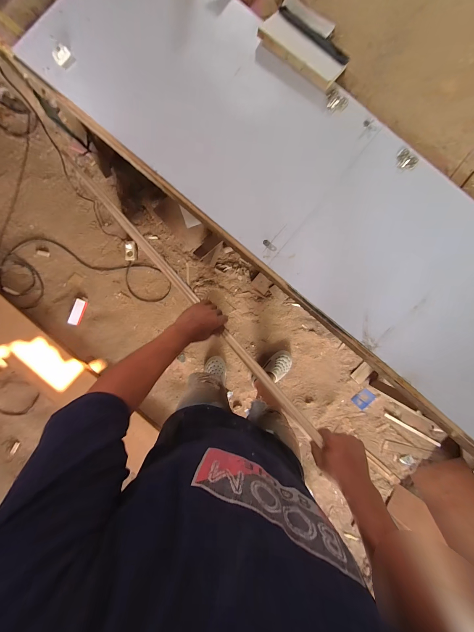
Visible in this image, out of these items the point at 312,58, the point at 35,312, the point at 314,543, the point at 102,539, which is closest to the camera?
the point at 102,539

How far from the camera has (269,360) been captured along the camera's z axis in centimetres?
146.2

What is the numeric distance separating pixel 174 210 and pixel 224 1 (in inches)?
33.78

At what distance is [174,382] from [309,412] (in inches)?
32.76

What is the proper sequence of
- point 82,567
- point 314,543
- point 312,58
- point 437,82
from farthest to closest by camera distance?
point 437,82 > point 312,58 > point 314,543 > point 82,567

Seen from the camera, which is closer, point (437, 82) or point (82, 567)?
point (82, 567)

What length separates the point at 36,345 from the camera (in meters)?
1.38

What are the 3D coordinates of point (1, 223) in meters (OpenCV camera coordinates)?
(-1.390, -0.544, 1.469)

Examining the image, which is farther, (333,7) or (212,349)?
(212,349)

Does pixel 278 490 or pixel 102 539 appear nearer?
pixel 102 539

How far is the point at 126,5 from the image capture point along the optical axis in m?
0.62

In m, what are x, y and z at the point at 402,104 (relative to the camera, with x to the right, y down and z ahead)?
(0.455, -0.582, 0.684)

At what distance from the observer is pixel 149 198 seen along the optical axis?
141.4cm

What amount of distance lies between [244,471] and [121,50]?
0.97 meters

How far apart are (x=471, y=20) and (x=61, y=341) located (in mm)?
2044

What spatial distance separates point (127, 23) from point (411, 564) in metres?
1.25

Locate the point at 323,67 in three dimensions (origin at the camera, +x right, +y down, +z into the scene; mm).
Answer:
(214, -614, 616)

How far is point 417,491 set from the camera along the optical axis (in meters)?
1.49

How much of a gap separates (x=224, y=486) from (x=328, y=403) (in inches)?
52.55

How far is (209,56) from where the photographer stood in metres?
0.63

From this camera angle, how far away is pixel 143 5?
625 millimetres

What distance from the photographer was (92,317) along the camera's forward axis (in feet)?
4.81

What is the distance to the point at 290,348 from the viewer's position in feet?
4.85
